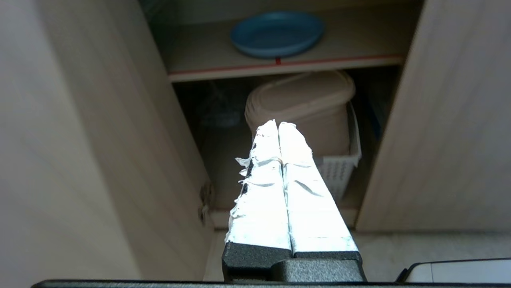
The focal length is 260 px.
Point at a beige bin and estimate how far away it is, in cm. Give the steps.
Pixel: (304, 99)
Edges: (245, 113), (346, 113)
Span in pixels = 346 − 245 = 101 px
Actual span ≈ 23.1 cm
Distance from the camera = focal length × actual span / span in pixels = 260 × 23.1 / 101 = 59.5 cm
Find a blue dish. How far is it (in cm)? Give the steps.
Pixel: (277, 34)
Edges: (230, 38), (323, 31)
Span in pixels = √((323 − 230)² + (38 − 31)²) = 93 px
Actual span ≈ 19.4 cm
Distance from the camera = focal length × actual span / span in pixels = 260 × 19.4 / 93 = 54.2 cm
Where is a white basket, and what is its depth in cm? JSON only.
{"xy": [336, 166], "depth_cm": 61.2}
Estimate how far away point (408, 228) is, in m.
0.684
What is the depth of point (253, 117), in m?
0.576
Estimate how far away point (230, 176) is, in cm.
85.3
